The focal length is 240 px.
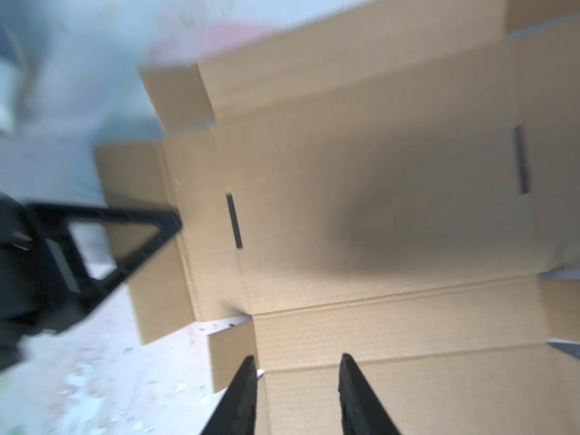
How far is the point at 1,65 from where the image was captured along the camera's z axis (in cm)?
24.4

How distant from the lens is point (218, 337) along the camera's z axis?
0.582 ft

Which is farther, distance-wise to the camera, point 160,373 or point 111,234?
point 160,373

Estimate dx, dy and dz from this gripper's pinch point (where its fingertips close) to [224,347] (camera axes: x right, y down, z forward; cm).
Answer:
(-4.8, 3.4, 8.3)

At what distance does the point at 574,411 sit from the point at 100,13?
508 mm

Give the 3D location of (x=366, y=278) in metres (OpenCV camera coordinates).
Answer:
(0.057, 0.043, 0.179)

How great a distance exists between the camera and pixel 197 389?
195mm

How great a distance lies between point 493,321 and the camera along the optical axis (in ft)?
0.52

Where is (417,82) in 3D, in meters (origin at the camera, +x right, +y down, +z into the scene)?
(0.093, -0.091, 0.179)

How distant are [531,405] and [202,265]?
24.6cm

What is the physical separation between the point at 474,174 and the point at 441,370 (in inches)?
5.06

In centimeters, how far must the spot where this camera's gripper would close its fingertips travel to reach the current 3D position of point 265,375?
11.1

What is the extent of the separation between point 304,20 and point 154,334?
0.27m

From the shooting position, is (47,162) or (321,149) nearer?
(321,149)

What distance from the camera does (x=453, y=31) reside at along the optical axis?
0.17 metres

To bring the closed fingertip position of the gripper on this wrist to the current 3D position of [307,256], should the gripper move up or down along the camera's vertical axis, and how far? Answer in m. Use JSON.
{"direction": "up", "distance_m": 0.026}

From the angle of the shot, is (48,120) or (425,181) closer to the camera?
(425,181)

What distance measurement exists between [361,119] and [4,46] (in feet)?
1.12

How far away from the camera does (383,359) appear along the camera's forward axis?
0.556ft

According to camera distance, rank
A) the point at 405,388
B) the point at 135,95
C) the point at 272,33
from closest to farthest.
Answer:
1. the point at 405,388
2. the point at 272,33
3. the point at 135,95

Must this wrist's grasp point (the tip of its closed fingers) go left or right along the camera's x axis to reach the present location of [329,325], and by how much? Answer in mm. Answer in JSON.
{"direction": "right", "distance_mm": 29}

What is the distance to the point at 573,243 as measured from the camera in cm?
15.4

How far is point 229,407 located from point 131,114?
0.27m

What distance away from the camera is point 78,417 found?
214 mm

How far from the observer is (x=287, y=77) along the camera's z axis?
19.3 cm

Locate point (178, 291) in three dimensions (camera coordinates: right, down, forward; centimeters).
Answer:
(-9.0, 5.7, 19.8)

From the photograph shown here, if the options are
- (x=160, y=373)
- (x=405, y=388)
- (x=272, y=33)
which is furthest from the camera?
(x=272, y=33)
